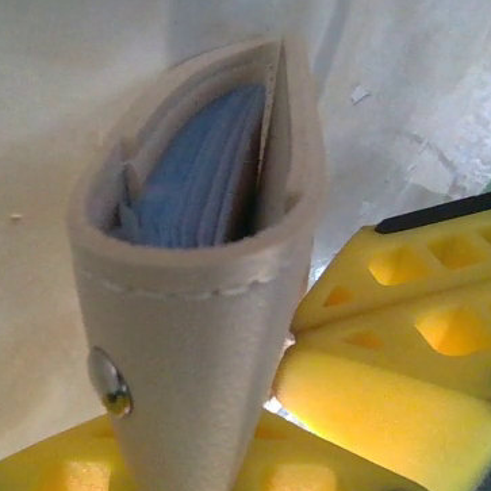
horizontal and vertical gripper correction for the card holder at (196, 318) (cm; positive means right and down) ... 0.1, -4.9
